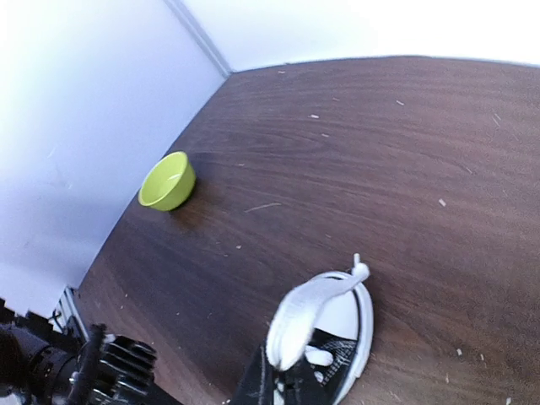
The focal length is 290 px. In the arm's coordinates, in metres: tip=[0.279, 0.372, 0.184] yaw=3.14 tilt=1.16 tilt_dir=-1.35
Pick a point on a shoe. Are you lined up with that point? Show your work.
Shoe: at (334, 349)
Where the gripper would land if lowered straight down: (372, 373)
Offset right in the image ~ -0.020 m
Offset up in the image ~ 0.021 m
Image right, in the arm's axes = (cos(yaw), sin(yaw)) = (cos(3.14), sin(3.14)) = (-1.000, 0.002)
Image up, in the arm's axes = (-sin(yaw), cos(yaw)) = (-0.002, -1.000)
Move = offset right * image right + offset up * image up = -0.020 * (-1.000, 0.002) + 0.021 * (-0.002, -1.000) = (0.020, -0.021) m
Target = tip + move = (0.279, 0.372) + (0.020, -0.021) = (0.299, 0.351) m
Distance to move = sqrt(0.020**2 + (-0.021)**2) = 0.029 m
Lined up (within 0.02 m)? 0.029 >= 0.02, so no
